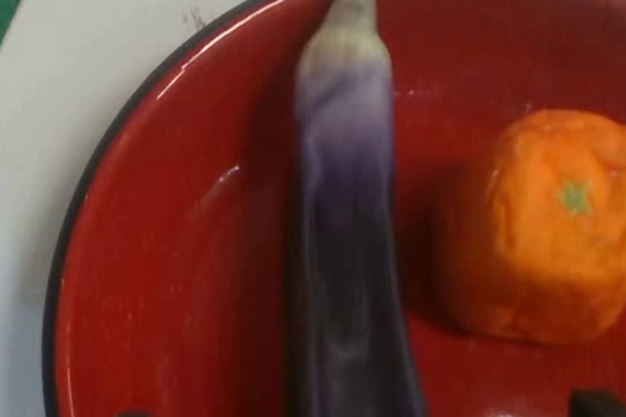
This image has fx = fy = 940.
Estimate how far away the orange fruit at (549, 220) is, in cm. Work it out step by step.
Real size ≈ 6.9 cm
Edges: (546, 346), (553, 109)
Size in pixels = √((553 - 546)² + (346 - 109)²) = 237 px
Distance from the camera = focal length · real size / size in pixels = 940 · 6.9 / 237 = 27.4 cm
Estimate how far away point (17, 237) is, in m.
0.296
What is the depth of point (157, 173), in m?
0.284
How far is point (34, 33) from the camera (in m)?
0.318
